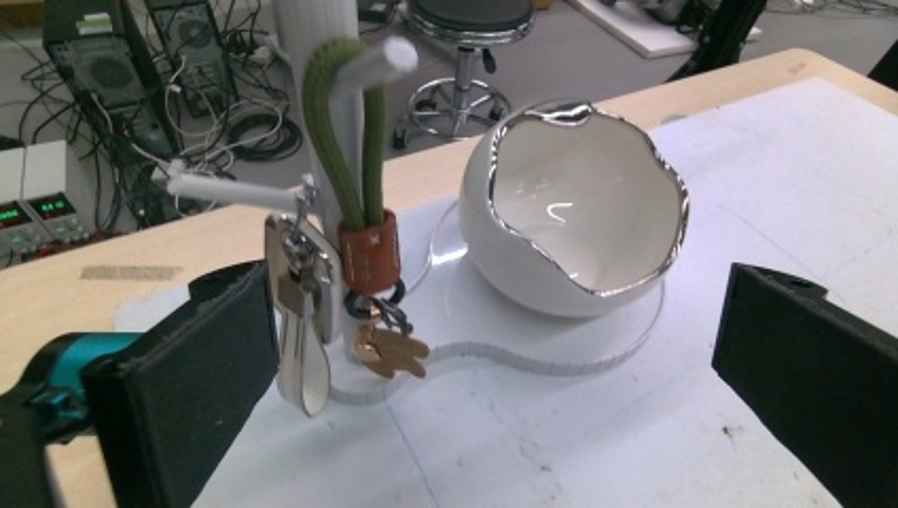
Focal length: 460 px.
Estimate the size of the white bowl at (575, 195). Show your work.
Real span ≈ 12.8 cm
Edge pixels: (471, 161), (672, 261)
Span in the image = √((672 - 471)² + (261 - 161)²) = 225 px
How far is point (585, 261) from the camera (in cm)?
33.0
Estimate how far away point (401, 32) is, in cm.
196.5
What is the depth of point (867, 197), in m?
0.427
